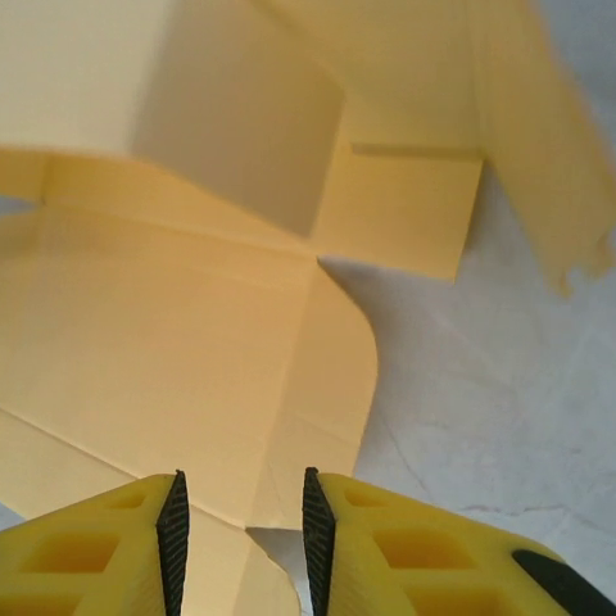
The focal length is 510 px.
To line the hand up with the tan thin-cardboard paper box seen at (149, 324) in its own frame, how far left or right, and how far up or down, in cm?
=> left by 3.9 cm, then down by 2.8 cm
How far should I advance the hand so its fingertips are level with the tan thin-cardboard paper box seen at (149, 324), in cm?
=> 12.2 cm
